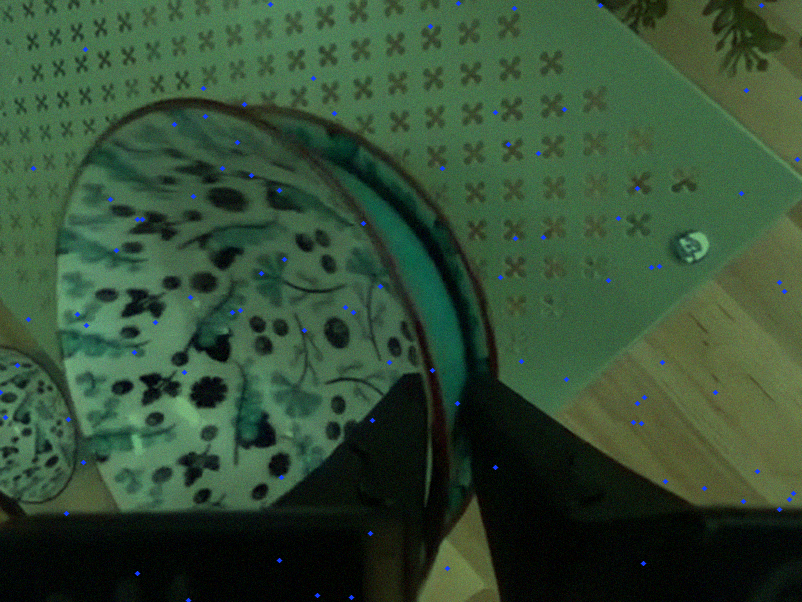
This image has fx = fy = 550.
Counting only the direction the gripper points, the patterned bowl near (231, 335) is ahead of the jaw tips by 49 mm.
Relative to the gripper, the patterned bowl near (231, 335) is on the left.
